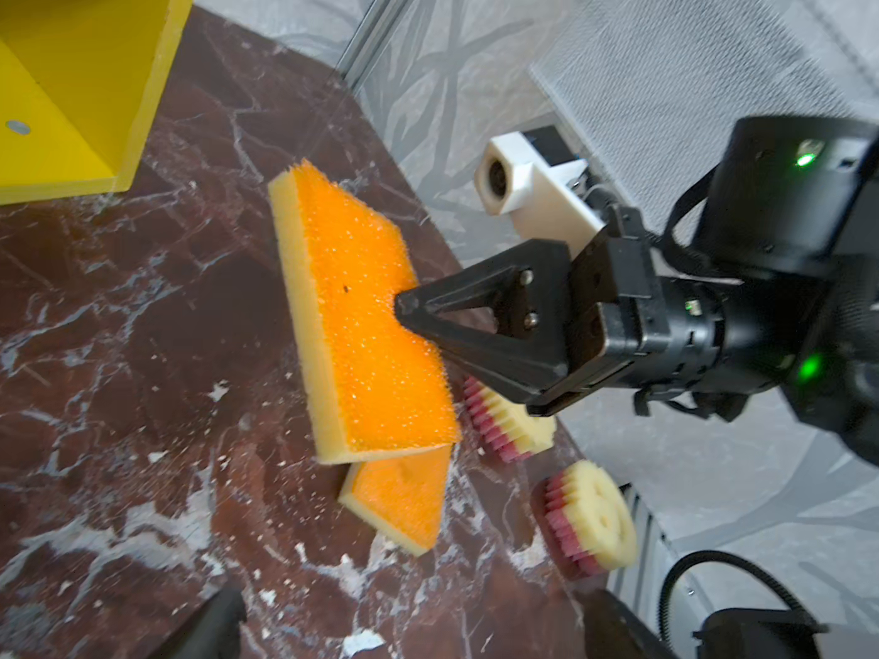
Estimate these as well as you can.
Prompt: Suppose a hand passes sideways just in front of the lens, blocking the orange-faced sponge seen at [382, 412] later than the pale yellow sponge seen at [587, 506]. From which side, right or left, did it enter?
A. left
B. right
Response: B

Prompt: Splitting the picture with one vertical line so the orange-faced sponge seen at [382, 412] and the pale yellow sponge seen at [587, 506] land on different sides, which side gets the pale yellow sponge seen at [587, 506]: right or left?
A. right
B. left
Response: A

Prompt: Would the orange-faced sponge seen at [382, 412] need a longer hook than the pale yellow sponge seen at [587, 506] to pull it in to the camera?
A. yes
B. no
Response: B

